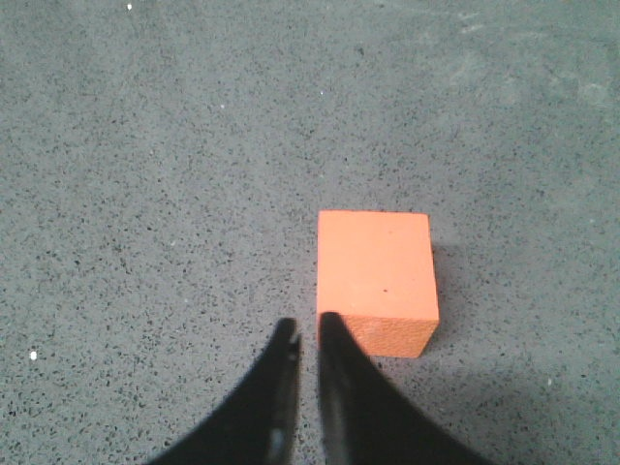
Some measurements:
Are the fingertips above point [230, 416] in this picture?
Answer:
yes
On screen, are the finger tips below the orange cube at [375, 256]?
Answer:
yes
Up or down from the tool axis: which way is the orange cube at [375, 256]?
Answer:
down
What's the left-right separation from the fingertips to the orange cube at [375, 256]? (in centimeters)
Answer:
right: 3.2
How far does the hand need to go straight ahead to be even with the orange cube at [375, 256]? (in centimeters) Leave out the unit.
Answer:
12.8
